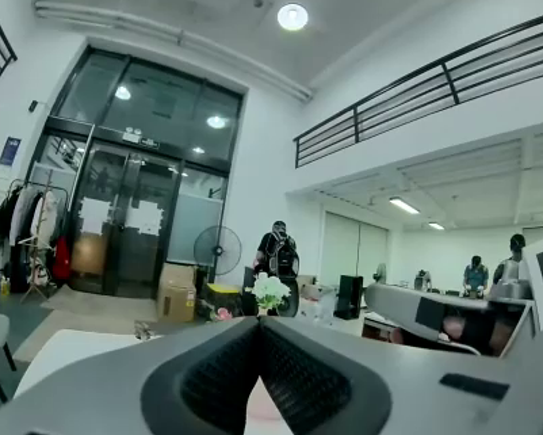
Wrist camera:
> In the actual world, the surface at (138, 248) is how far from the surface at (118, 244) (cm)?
around 36cm
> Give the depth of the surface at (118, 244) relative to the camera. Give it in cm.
around 296cm
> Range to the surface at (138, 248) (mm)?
around 3137mm
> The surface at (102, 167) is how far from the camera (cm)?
around 287cm
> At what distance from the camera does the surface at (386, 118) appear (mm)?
around 2892mm
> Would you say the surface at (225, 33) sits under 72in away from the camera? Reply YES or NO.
NO
